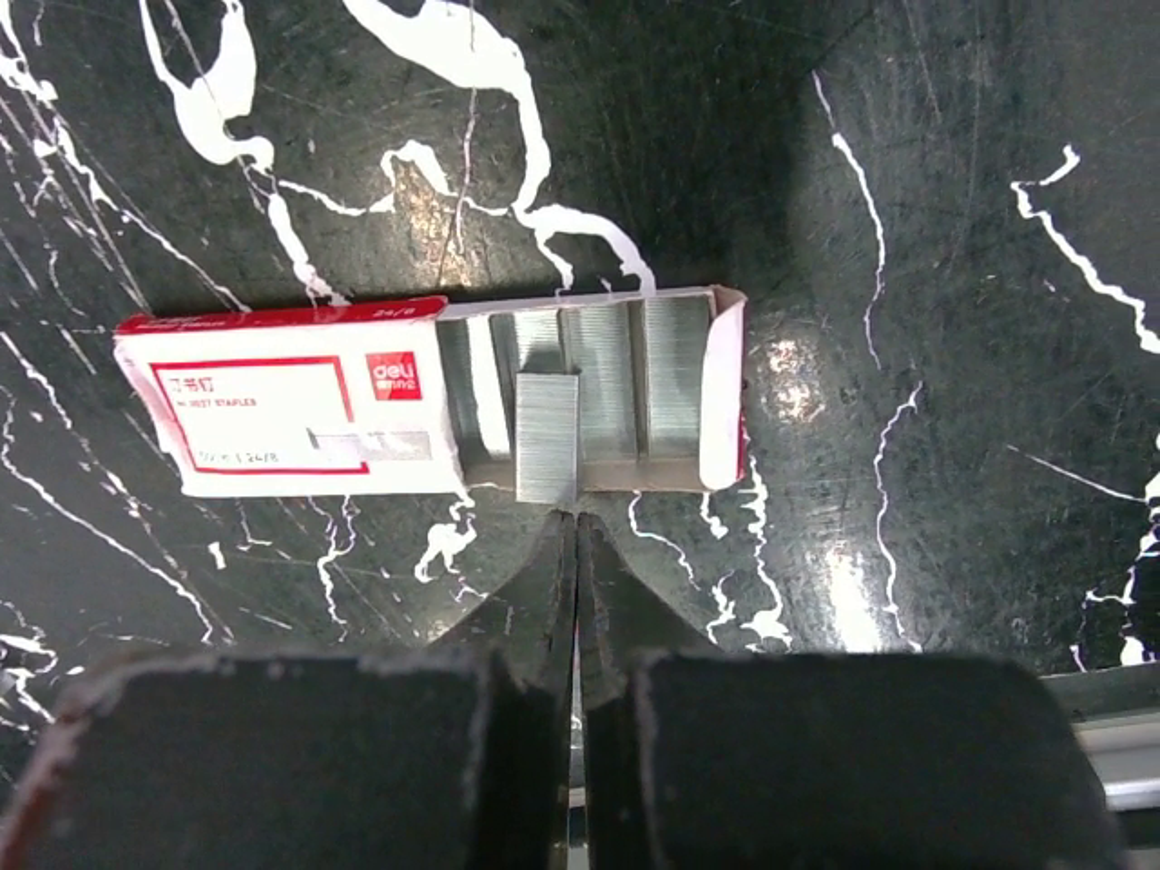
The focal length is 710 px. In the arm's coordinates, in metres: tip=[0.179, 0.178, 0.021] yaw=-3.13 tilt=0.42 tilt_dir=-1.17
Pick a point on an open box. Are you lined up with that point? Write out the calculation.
Open box: pixel (426, 399)
Spot straight below the gripper: (589, 501)
Offset right in the image ≈ -0.030 m
Offset up in the image ≈ 0.029 m
Image right, in the arm's axes = (cos(yaw), sin(yaw)) = (cos(-3.13), sin(-3.13)) = (-1.000, -0.012)
Image up, in the arm's axes = (-sin(yaw), cos(yaw)) = (0.012, -1.000)
Move = offset right × image right + offset up × image up = -0.030 × (-1.000, -0.012) + 0.029 × (0.012, -1.000) = (0.030, -0.029) m
New position = tip + move = (0.179, 0.178) + (0.030, -0.029) = (0.209, 0.149) m
Distance to move = √(0.030² + (-0.029)²) = 0.042 m
Lined up (within 0.02 m)? 0.042 ≥ 0.02, so no
